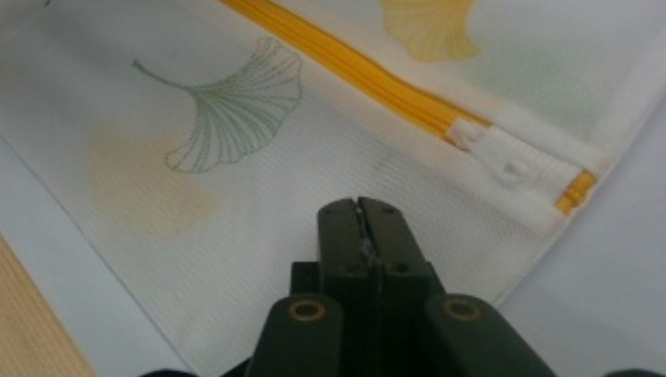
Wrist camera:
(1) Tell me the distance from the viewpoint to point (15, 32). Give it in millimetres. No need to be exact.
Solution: 188 mm
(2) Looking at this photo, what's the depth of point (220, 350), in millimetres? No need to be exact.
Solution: 115 mm
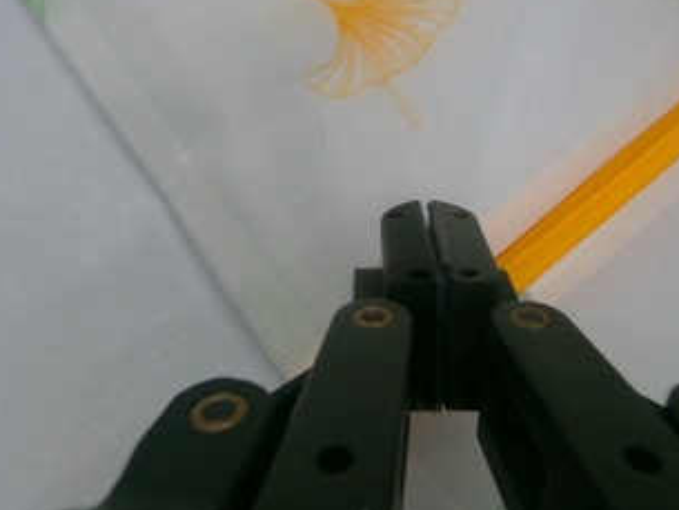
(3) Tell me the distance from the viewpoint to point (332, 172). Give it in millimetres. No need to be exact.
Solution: 120 mm
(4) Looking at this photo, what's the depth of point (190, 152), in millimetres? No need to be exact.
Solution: 124 mm
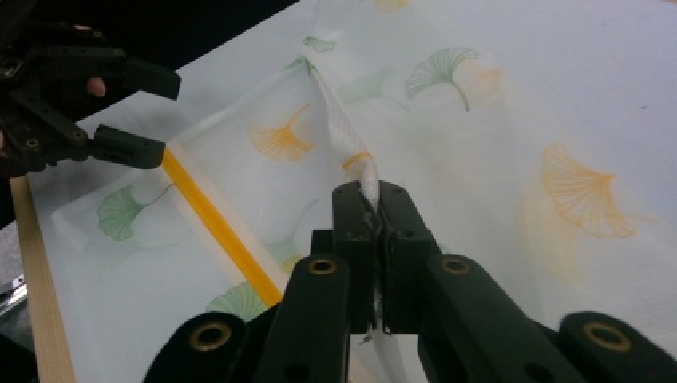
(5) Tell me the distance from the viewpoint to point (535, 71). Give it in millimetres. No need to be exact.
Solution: 263 mm
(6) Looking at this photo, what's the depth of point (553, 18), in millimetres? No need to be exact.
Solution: 296 mm
